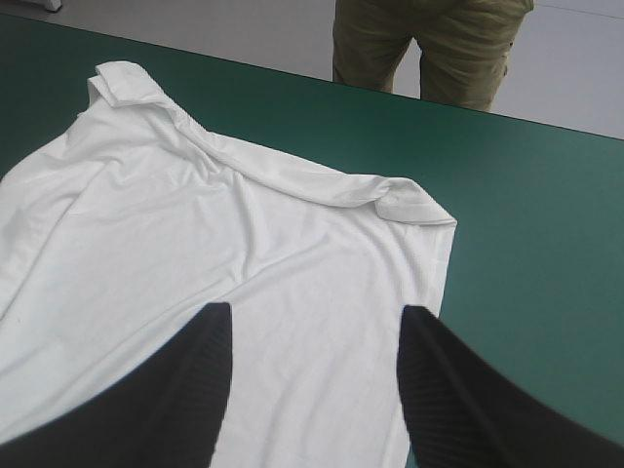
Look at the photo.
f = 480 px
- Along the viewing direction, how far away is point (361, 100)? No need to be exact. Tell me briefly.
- Its depth is about 71 centimetres.
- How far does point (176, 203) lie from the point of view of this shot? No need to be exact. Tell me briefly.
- Depth: 60 centimetres.
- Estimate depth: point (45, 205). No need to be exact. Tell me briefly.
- Depth: 60 centimetres.
